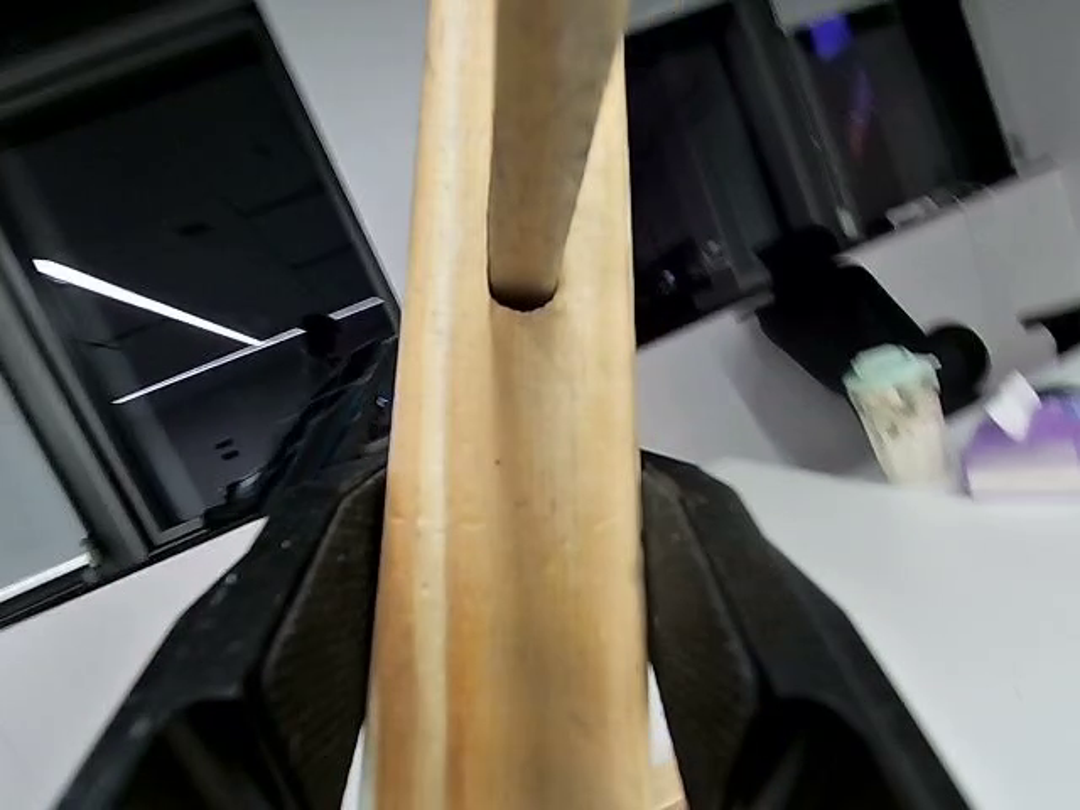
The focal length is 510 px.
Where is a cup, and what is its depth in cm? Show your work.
Position in the image: (890, 383)
Endpoints: (887, 347), (905, 484)
Apparent size = √((905 - 887)² + (484 - 347)²) = 138 px
True size ≈ 17.4 cm
Distance = focal length × true size / apparent size = 510 × 17.4 / 138 = 64.3 cm
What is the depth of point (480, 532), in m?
0.076
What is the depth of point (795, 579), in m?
0.060
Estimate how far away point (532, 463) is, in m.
0.079
